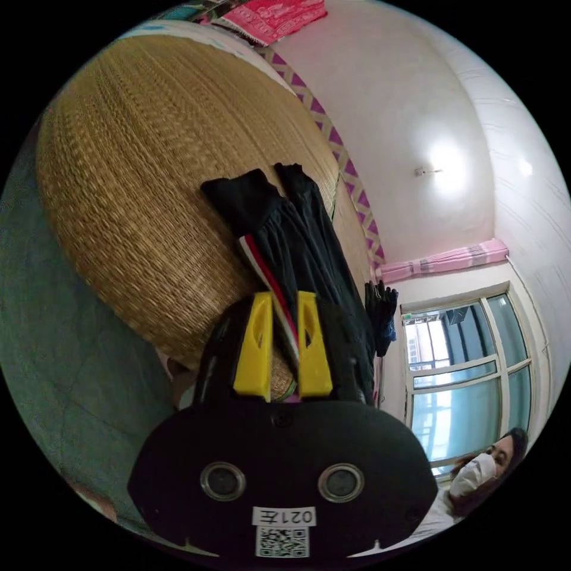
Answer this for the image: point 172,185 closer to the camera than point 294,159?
Yes.
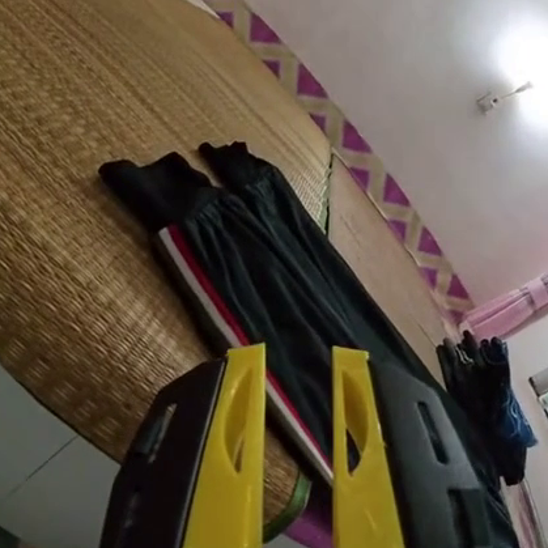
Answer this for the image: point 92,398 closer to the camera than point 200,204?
Yes.
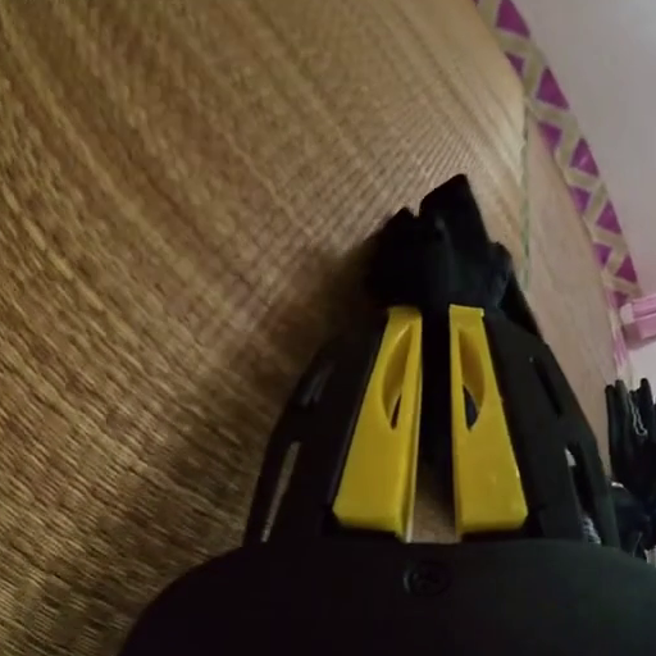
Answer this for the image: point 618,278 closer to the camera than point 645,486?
No.
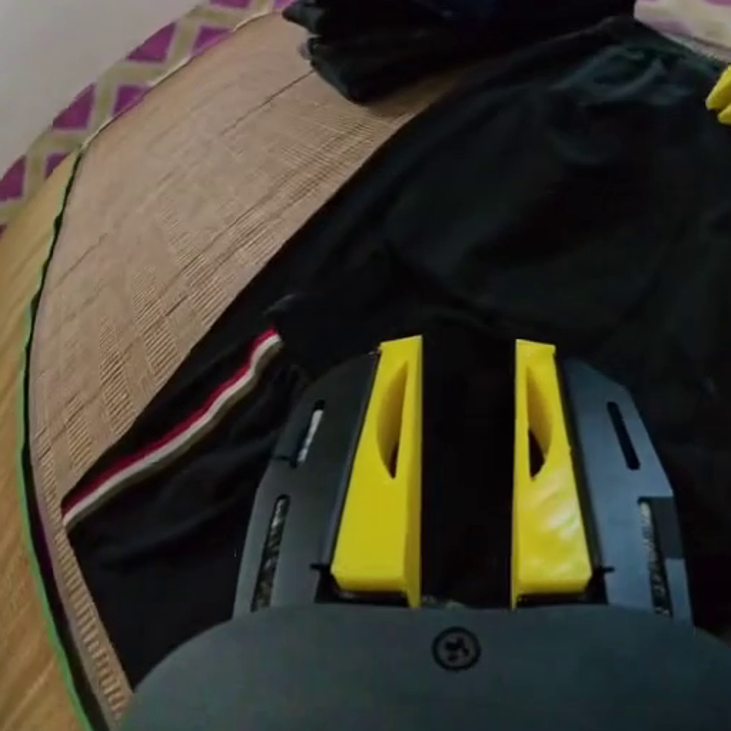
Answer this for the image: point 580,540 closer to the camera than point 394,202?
Yes.
